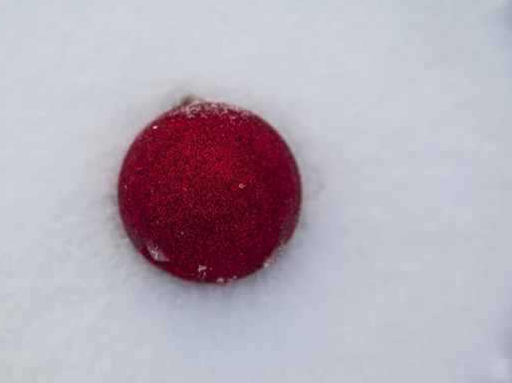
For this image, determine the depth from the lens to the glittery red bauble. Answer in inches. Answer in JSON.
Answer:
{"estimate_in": 11.9}
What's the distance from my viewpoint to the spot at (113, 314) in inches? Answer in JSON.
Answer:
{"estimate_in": 13.5}
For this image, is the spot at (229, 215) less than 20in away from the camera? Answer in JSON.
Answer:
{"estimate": true}
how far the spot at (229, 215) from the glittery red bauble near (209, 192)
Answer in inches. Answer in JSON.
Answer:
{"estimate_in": 0.4}
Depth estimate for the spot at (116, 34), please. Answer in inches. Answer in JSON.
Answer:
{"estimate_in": 13.6}
